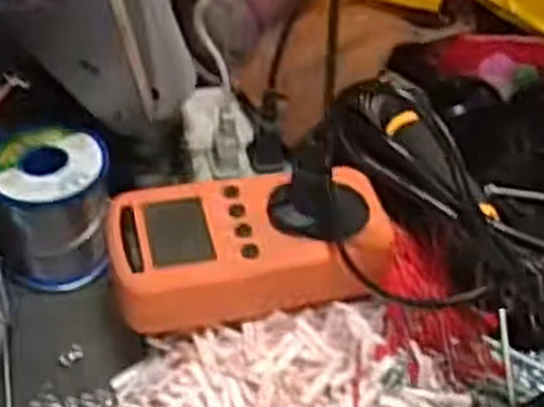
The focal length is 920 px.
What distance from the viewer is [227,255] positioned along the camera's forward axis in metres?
0.41

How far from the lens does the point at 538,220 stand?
0.49 m

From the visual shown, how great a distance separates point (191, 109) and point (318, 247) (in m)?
0.16

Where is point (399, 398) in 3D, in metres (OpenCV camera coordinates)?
(0.055, 0.085, 0.406)

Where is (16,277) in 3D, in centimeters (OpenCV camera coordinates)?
(-13.3, 3.9, 47.0)

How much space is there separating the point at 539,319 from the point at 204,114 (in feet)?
0.72

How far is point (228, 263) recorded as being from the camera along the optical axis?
407 mm

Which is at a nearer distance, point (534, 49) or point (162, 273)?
point (162, 273)

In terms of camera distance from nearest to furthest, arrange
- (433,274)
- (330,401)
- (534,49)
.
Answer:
(330,401) → (433,274) → (534,49)

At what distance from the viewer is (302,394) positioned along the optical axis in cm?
40.1

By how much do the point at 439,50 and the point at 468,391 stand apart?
200 millimetres

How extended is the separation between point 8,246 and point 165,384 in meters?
0.13

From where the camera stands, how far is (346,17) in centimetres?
51.6

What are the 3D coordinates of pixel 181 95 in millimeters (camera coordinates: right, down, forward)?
(-49, -59, 497)

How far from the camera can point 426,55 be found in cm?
52.4

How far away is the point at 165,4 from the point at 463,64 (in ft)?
0.57

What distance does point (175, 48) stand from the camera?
19.17 inches

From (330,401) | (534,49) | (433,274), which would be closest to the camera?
(330,401)

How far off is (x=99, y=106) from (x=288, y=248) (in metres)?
0.14

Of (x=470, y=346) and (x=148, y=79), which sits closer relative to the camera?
(x=470, y=346)

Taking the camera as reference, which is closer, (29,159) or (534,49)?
(29,159)

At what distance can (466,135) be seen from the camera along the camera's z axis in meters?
0.51

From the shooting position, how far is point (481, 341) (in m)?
0.43
